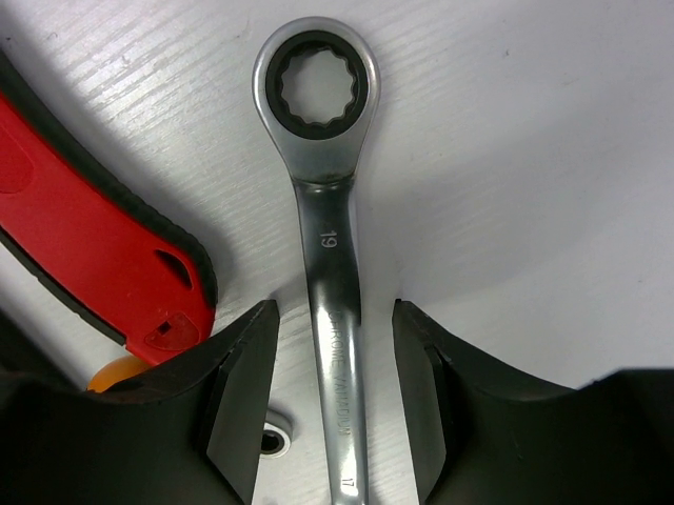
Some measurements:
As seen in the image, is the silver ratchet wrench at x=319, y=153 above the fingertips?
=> yep
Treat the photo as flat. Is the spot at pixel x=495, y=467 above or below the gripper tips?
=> below
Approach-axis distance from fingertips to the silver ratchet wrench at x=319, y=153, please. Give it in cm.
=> about 1.5 cm
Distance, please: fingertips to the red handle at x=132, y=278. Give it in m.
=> about 0.067 m
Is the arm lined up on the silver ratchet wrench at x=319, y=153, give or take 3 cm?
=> nope
